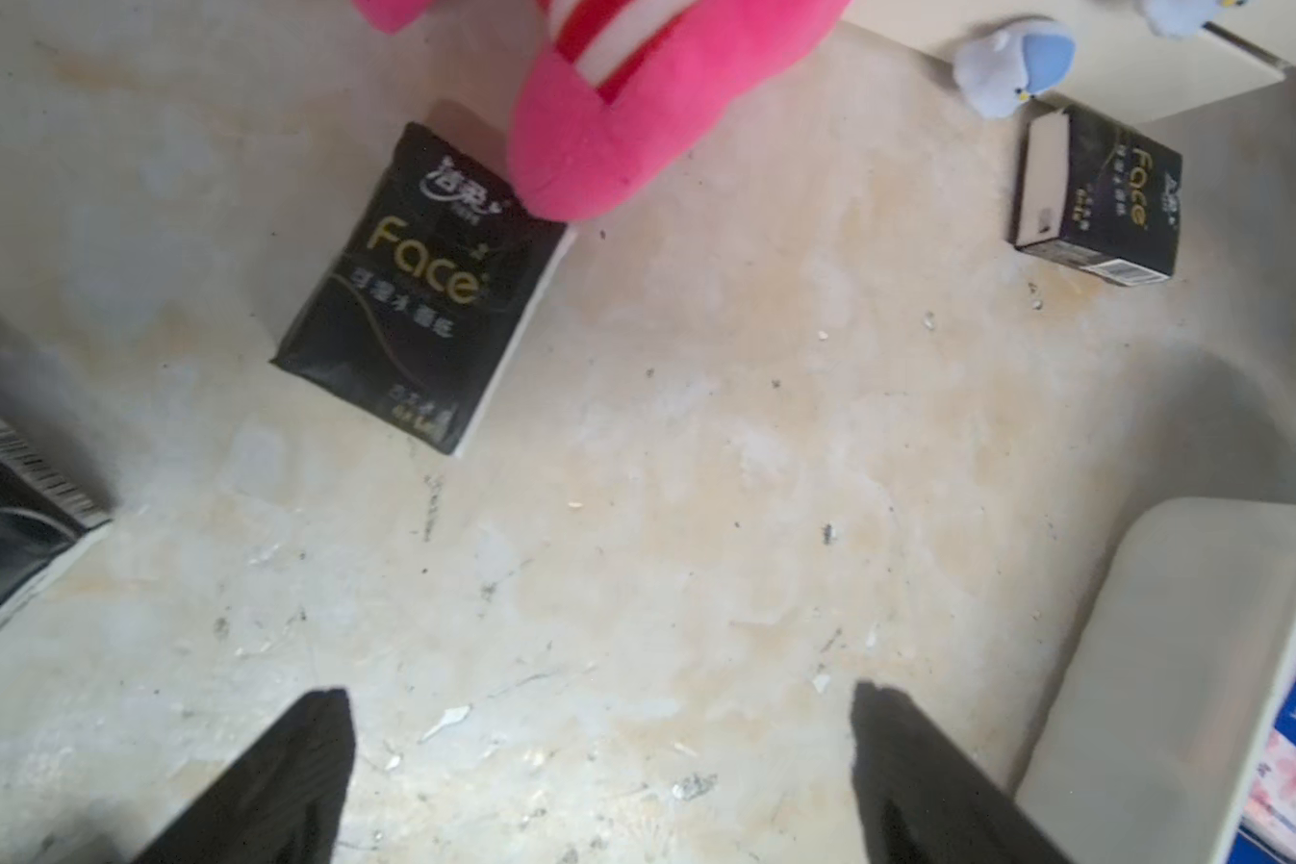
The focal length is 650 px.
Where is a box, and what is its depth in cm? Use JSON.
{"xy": [1102, 181], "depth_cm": 22.9}
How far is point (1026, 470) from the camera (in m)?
0.248
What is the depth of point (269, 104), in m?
0.161
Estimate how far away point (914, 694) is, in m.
0.229
